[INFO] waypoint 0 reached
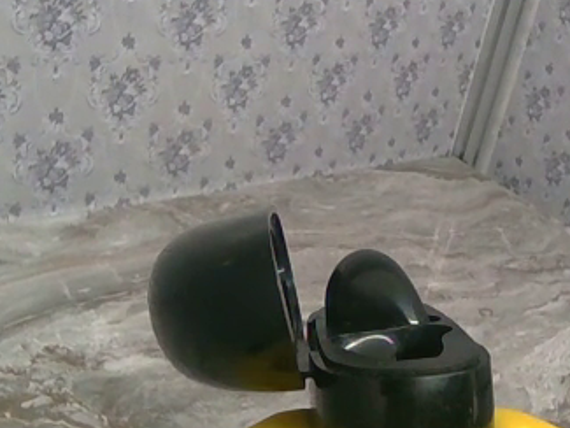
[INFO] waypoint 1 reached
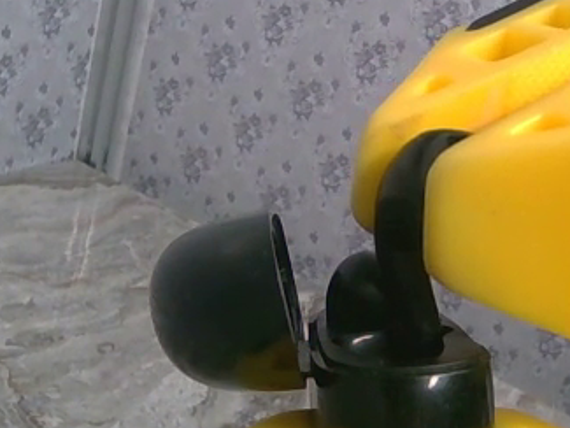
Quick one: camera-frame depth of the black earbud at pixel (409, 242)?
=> 3.0 in
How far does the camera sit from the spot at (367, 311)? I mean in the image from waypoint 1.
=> 3.2 in
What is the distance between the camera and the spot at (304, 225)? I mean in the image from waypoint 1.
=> 31.7 in
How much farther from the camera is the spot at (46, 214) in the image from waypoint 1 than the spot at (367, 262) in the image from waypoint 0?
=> 24.7 in
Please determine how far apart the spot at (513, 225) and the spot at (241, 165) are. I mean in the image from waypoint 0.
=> 12.1 in
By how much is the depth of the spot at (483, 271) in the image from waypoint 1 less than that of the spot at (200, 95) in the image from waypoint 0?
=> 23.7 in
